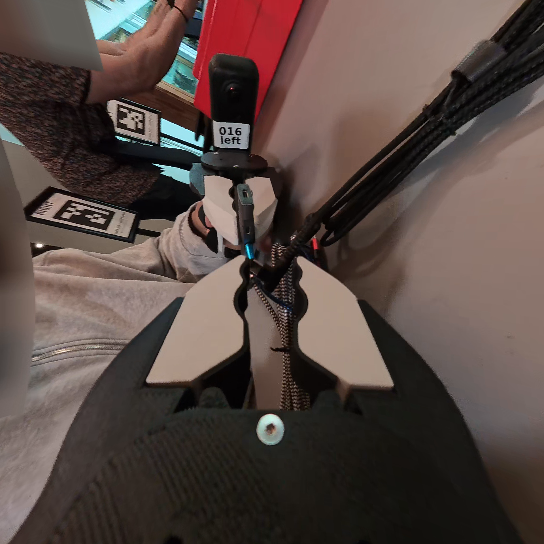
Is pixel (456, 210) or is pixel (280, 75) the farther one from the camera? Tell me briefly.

Pixel (280, 75) lies farther out.

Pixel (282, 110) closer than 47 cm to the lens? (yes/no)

Yes

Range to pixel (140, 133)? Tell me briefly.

The camera is 141.8 cm from pixel (140, 133).

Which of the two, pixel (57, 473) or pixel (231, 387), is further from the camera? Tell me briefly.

My answer is pixel (231, 387).

